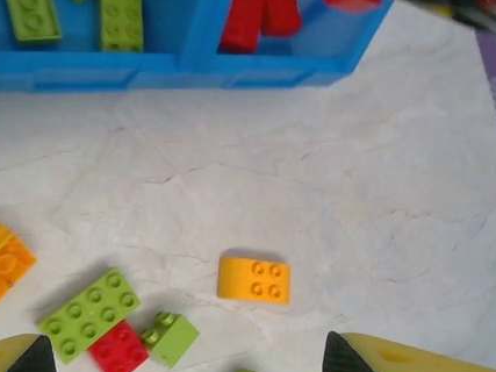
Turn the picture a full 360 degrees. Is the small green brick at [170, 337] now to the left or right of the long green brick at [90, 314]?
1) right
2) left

1)

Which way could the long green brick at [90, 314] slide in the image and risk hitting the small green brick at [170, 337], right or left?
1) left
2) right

2)

